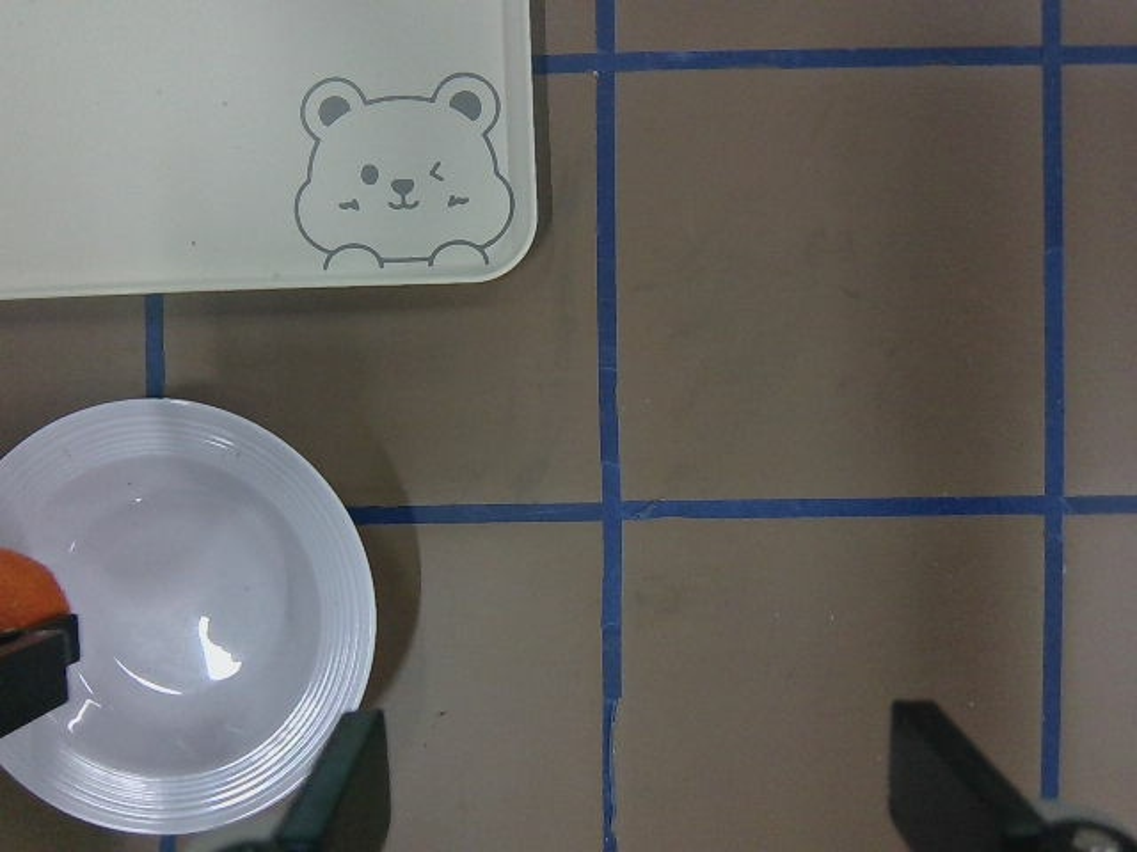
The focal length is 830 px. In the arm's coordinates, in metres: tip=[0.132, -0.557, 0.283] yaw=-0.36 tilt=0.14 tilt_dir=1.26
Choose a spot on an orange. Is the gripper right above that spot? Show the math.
Orange: at (32, 599)
Going straight down, the gripper lands at: (601, 550)
Error right in the image ≈ -0.222 m
Error up in the image ≈ 0.001 m
Image right, in the arm's axes = (cos(yaw), sin(yaw)) = (cos(-0.36), sin(-0.36)) = (0.936, -0.352)
Image up, in the arm's axes = (-sin(yaw), cos(yaw)) = (0.352, 0.936)
Move = error right * image right + error up * image up = -0.222 * (0.936, -0.352) + 0.001 * (0.352, 0.936) = (-0.207, 0.079) m
New position = tip + move = (0.132, -0.557) + (-0.207, 0.079) = (-0.075, -0.478) m
Length of the move = sqrt((-0.207)^2 + 0.079^2) = 0.222 m
Lined up (within 0.02 m)? 0.222 >= 0.02, so no
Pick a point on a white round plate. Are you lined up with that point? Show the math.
White round plate: at (203, 551)
Going straight down, the gripper lands at: (601, 550)
Error right in the image ≈ -0.213 m
Error up in the image ≈ 0.005 m
Image right, in the arm's axes = (cos(yaw), sin(yaw)) = (cos(-0.36), sin(-0.36)) = (0.936, -0.352)
Image up, in the arm's axes = (-sin(yaw), cos(yaw)) = (0.352, 0.936)
Move = error right * image right + error up * image up = -0.213 * (0.936, -0.352) + 0.005 * (0.352, 0.936) = (-0.198, 0.080) m
New position = tip + move = (0.132, -0.557) + (-0.198, 0.080) = (-0.066, -0.477) m
Length of the move = sqrt((-0.198)^2 + 0.080^2) = 0.214 m
Lined up (within 0.02 m)? 0.214 >= 0.02, so no
